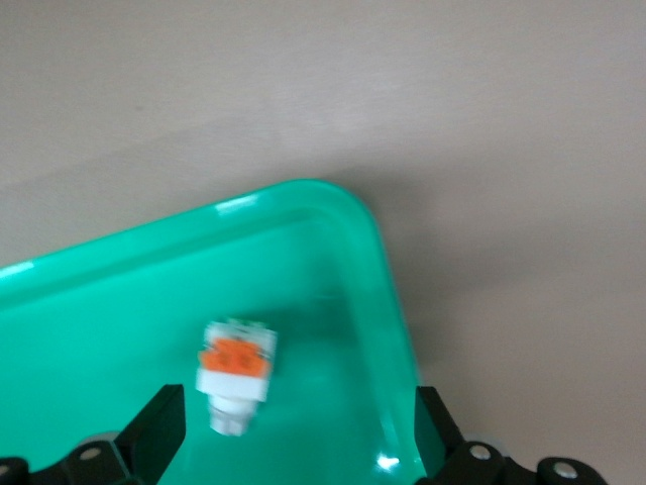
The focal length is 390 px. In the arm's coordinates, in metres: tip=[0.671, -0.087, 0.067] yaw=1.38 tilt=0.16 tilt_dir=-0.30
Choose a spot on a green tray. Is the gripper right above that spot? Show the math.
Green tray: at (104, 317)
Going straight down, the gripper lands at: (310, 320)
Error right in the image ≈ -0.124 m
Error up in the image ≈ 0.005 m
Image right, in the arm's axes = (cos(yaw), sin(yaw)) = (cos(1.38), sin(1.38)) = (0.190, 0.982)
Image up, in the arm's axes = (-sin(yaw), cos(yaw)) = (-0.982, 0.190)
Move = error right * image right + error up * image up = -0.124 * (0.190, 0.982) + 0.005 * (-0.982, 0.190) = (-0.028, -0.121) m
New position = tip + move = (0.671, -0.087) + (-0.028, -0.121) = (0.643, -0.208) m
Distance to move = sqrt((-0.028)^2 + (-0.121)^2) = 0.124 m
Lined up (within 0.02 m)? 0.124 >= 0.02, so no
